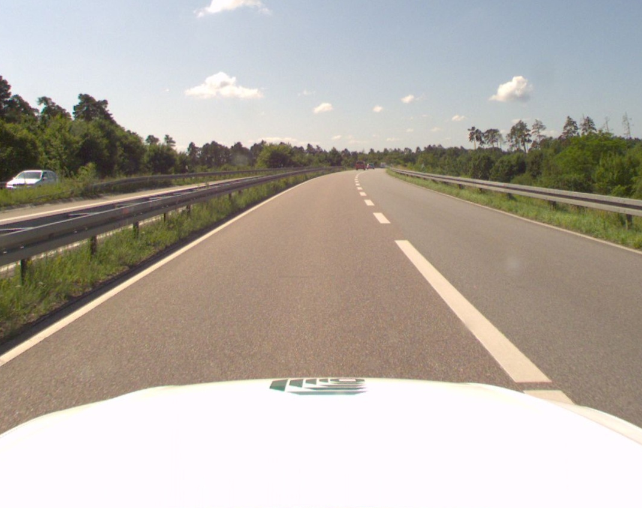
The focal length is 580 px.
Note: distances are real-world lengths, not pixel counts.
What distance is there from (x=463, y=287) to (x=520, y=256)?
2.71 metres

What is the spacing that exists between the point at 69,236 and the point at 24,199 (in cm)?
1400

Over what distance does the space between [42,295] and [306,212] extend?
1157 cm

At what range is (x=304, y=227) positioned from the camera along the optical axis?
13649 millimetres

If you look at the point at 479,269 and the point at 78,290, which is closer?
the point at 78,290

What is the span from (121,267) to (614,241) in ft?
28.6

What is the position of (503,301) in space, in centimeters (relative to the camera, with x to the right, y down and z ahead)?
(195, 47, 644)

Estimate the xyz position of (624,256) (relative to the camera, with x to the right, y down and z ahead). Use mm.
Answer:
(4815, -8, 9459)

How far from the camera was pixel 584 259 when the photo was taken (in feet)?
29.9

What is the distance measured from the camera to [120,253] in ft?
29.8

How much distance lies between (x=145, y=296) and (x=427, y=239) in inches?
243

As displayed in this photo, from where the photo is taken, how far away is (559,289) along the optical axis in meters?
7.12

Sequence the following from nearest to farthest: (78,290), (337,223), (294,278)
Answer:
(78,290) → (294,278) → (337,223)

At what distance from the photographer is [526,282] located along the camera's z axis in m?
7.41

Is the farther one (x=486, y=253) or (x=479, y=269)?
(x=486, y=253)

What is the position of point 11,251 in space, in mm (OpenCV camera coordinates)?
(-3158, -38, 5926)

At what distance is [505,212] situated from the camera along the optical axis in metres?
17.3

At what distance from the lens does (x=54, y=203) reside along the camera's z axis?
20.9 meters

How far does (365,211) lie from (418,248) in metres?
7.73

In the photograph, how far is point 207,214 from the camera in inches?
594

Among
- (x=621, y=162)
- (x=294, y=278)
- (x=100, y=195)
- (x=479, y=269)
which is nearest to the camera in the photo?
(x=294, y=278)

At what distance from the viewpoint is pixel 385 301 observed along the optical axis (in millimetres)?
6493

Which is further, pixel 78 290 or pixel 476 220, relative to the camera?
pixel 476 220
